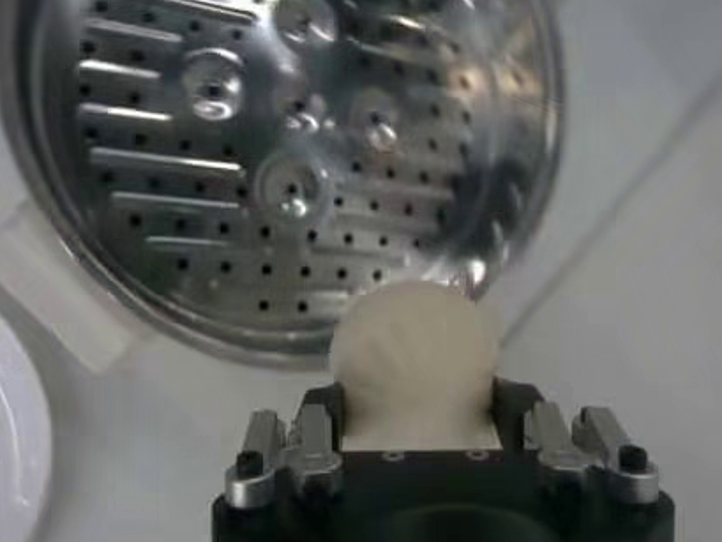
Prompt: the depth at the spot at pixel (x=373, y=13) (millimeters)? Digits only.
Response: 376

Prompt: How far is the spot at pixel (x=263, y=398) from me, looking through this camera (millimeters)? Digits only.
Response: 518

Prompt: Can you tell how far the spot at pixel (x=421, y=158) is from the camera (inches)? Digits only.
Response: 15.2

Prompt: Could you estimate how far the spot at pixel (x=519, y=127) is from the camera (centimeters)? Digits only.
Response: 36.4

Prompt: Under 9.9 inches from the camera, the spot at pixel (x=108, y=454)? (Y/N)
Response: N.

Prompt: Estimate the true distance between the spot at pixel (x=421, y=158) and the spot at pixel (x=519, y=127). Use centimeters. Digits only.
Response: 6.7

